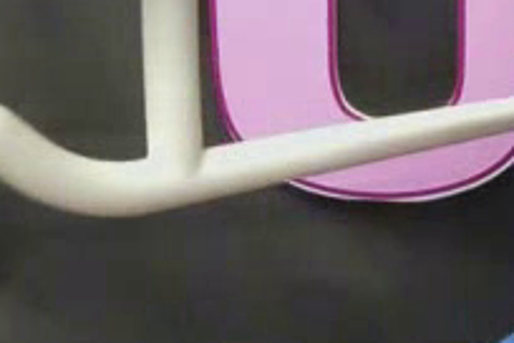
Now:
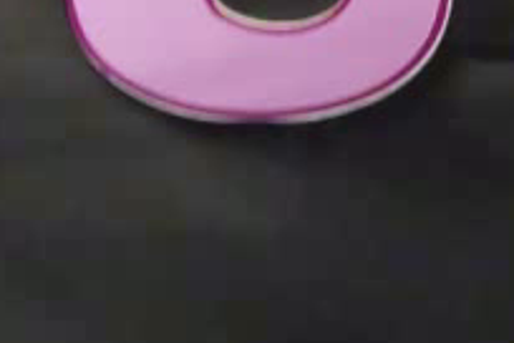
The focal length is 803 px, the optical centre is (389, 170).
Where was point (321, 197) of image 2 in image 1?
[428, 264]
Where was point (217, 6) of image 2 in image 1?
[345, 105]
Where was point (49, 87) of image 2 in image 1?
hidden
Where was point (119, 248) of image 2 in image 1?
[256, 299]
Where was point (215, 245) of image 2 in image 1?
[338, 300]
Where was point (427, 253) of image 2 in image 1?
out of view
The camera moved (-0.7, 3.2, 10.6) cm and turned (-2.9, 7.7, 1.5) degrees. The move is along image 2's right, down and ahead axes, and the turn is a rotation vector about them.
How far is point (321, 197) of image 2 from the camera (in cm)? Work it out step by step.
In image 1: (428, 264)
Lens distortion: too large to triangulate
Depth ≈ 53.1 cm
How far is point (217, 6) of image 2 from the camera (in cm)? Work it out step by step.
In image 1: (345, 105)
Lens distortion: too large to triangulate
Depth ≈ 48.5 cm
